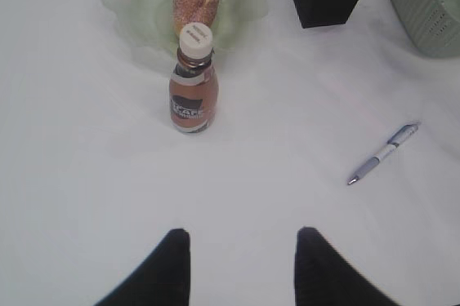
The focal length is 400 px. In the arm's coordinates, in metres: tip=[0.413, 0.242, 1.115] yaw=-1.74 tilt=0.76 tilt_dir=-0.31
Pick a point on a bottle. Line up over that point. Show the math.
Bottle: at (194, 87)
Where the gripper would land: (194, 299)
Error right in the picture ≈ -0.014 m
Error up in the picture ≈ 0.210 m
Picture right, in the arm's axes = (cos(yaw), sin(yaw)) = (cos(-1.74), sin(-1.74)) = (-0.168, -0.986)
Picture up, in the arm's axes = (-sin(yaw), cos(yaw)) = (0.986, -0.168)
Move = error right * picture right + error up * picture up = -0.014 * (-0.168, -0.986) + 0.210 * (0.986, -0.168) = (0.209, -0.021) m
Target = tip + move = (0.413, 0.242) + (0.209, -0.021) = (0.622, 0.221) m
Distance to move = sqrt(0.209^2 + (-0.021)^2) = 0.210 m
Already lined up (within 0.02 m)? 0.210 >= 0.02, so no
